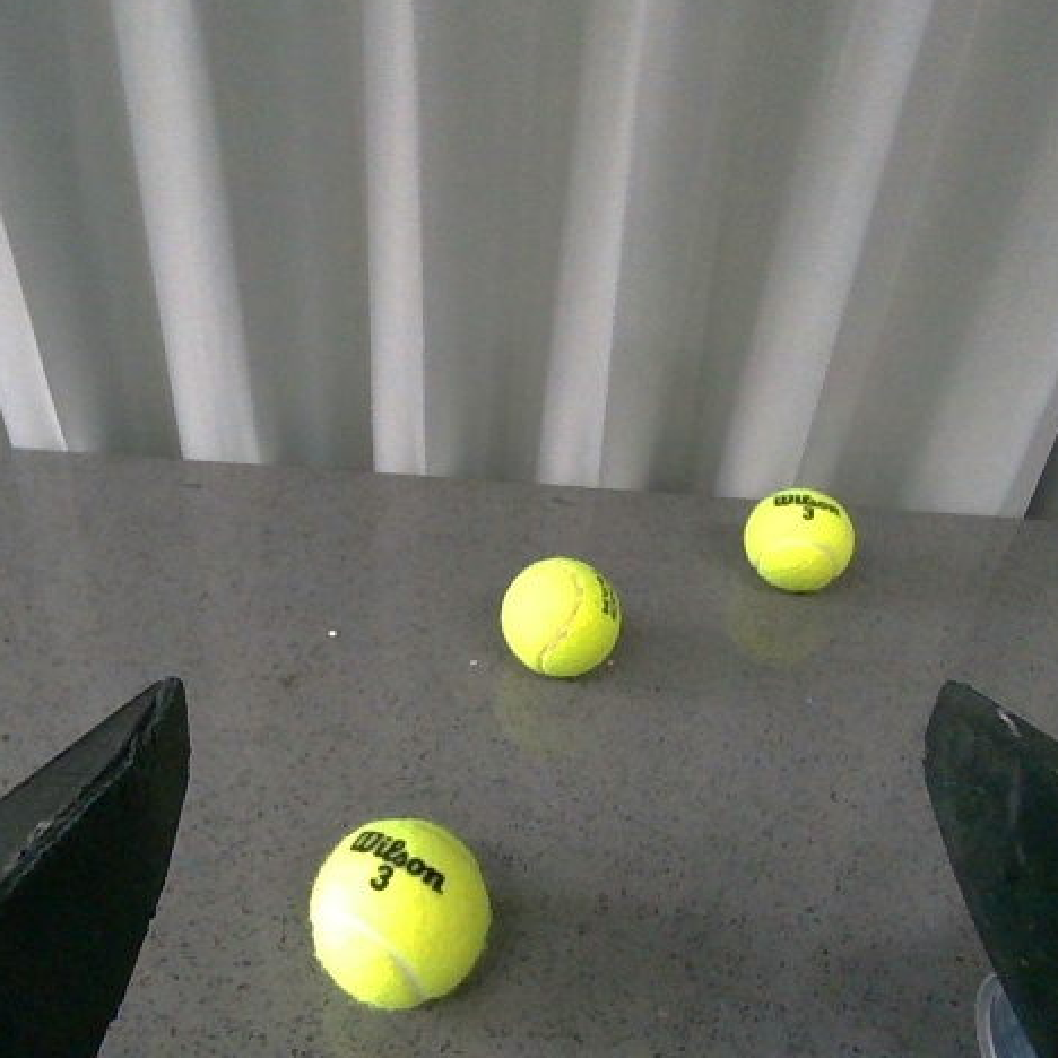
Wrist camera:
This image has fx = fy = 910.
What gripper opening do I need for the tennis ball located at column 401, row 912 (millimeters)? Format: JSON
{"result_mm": 66}
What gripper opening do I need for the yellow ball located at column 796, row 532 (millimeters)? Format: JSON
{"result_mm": 68}
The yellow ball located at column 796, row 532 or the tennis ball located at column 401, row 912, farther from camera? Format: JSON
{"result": "yellow ball"}
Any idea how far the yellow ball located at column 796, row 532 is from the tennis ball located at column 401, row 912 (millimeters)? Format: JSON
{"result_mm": 373}
